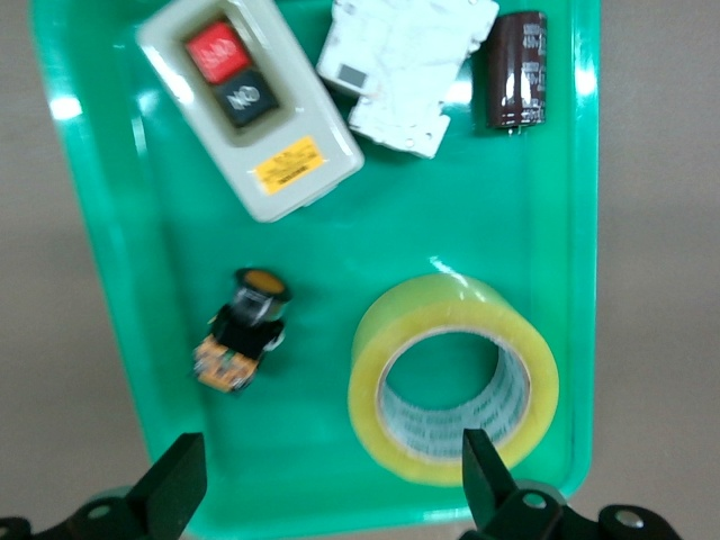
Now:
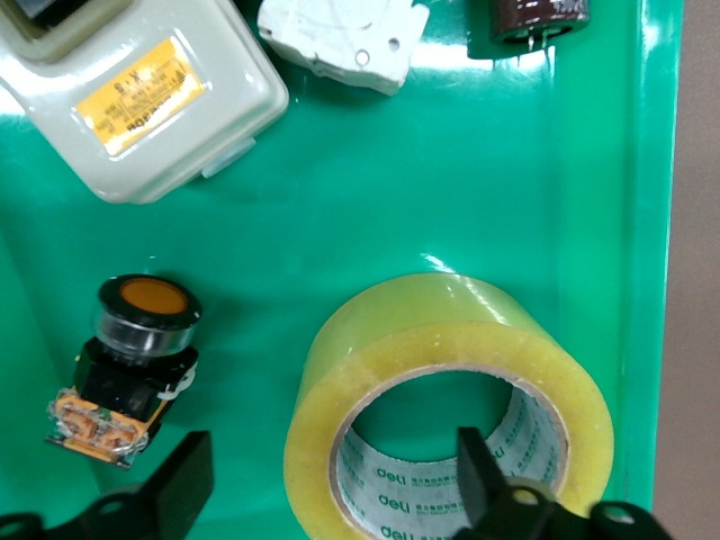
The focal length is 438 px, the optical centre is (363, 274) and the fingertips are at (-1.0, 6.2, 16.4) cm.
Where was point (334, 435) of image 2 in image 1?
[381, 372]
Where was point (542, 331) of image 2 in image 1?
[513, 309]
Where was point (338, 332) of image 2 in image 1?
[382, 308]
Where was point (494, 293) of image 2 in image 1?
[484, 286]
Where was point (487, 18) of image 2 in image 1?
[485, 114]
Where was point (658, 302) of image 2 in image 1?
[591, 294]
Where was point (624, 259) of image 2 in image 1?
[569, 268]
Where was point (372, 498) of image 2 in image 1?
[400, 425]
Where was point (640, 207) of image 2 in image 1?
[577, 234]
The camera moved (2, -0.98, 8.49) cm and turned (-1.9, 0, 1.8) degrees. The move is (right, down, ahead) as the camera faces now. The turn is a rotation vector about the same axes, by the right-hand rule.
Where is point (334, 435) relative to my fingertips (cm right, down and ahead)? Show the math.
In image 1: (381, 372)
Lens distortion: small
With the camera's turn undone = (381, 372) rotated by (1.9, 0, -1.8) degrees = (384, 356)
Shift in y = 356 - 435 = -79 px
Pixels from centre = 356 - 274 = 82 px
Depth = (focal length * move down - pixels from centre * move ahead) / shift = (438 * (-0.98) - 82 * 8.49) / (-79) = (-429.24 - 696.18) / (-79) = -1125.42 / (-79) = 14.2 cm
Right of the camera = (x - centre x) * depth / focal length = (334 - 363) * 14.2 / 438 = -0.9 cm
Down from the camera = (y - centre y) * depth / focal length = (435 - 274) * 14.2 / 438 = 5.2 cm
From the fingertips = (right, down, depth) - fingertips = (-0.9, 5.2, 14.2) - (-1.0, 6.2, 16.4) = (0.1, -1.0, -2.2) cm
Would the fingertips close on that exact spot? maybe
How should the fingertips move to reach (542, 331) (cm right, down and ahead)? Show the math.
In image 1: (513, 309)
Lens distortion: small
With the camera's turn undone = (513, 309) rotated by (1.9, 0, -1.8) degrees = (514, 290)
Shift in y = 290 - 331 = -41 px
Pixels from centre = 290 - 274 = 16 px
Depth = (focal length * move down - pixels from centre * move ahead) / shift = (438 * (-0.98) - 16 * 8.49) / (-41) = (-429.24 - 135.84) / (-41) = -565.08 / (-41) = 13.8 cm
Right of the camera = (x - centre x) * depth / focal length = (542 - 363) * 13.8 / 438 = 5.6 cm
Down from the camera = (y - centre y) * depth / focal length = (331 - 274) * 13.8 / 438 = 1.8 cm
From the fingertips = (right, down, depth) - fingertips = (5.6, 1.8, 13.8) - (-1.0, 6.2, 16.4) = (6.6, -4.4, -2.6) cm
Would the fingertips close on that exact spot? no
